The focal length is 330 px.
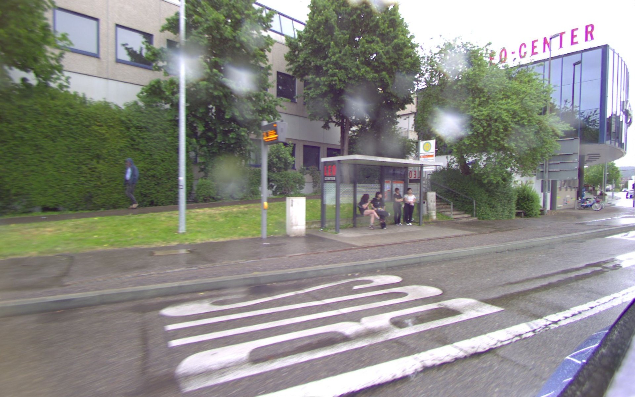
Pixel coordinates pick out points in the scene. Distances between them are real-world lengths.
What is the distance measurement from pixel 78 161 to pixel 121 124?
6.56ft

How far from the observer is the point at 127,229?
903 centimetres

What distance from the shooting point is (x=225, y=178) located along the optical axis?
15.2 m

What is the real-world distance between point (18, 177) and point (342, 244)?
1064 centimetres

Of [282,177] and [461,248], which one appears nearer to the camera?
[461,248]

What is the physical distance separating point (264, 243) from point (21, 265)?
474 cm

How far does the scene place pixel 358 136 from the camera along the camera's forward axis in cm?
2238

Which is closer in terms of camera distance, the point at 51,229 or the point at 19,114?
the point at 51,229

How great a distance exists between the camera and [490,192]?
696 inches

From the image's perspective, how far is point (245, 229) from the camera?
10.3 meters

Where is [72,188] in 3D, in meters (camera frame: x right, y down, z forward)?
(-8.46, -0.21, 11.53)

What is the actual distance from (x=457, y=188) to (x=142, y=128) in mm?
15701

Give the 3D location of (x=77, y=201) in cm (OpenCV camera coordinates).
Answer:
(-844, 23, 1178)

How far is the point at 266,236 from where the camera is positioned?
943cm

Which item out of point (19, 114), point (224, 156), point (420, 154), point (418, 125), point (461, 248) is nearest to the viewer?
point (461, 248)

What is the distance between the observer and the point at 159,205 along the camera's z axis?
510 inches

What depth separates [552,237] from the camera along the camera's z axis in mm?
10369

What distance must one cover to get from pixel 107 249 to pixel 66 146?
6.26m

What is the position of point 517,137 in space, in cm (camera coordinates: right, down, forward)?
(963, -261, 1551)

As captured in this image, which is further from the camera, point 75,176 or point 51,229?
point 75,176

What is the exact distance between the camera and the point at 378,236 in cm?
1027

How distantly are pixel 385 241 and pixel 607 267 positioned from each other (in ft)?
15.9

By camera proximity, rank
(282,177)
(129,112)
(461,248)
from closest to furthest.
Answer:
(461,248), (129,112), (282,177)
